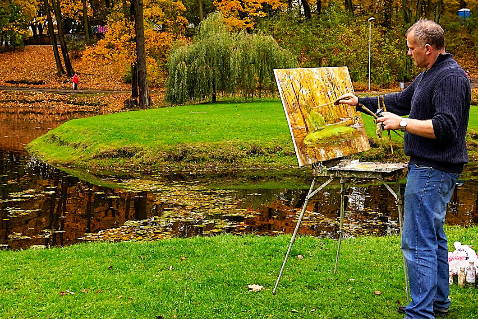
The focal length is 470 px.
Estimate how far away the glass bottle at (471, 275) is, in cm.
452.0
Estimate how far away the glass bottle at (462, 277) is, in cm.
456.6
